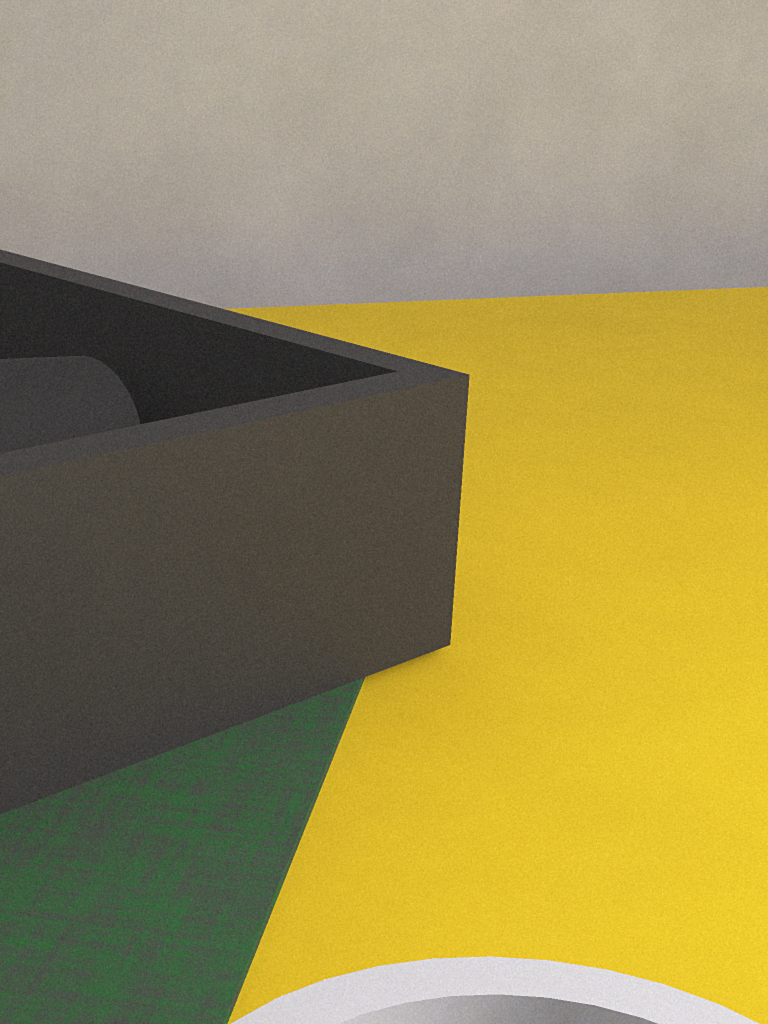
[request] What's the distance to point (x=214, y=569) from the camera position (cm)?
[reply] 41.1 centimetres or so.
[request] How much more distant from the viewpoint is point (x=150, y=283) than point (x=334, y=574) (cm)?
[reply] It's 50.6 centimetres farther away.
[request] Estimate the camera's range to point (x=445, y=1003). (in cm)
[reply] Roughly 24.7 centimetres from the viewpoint.
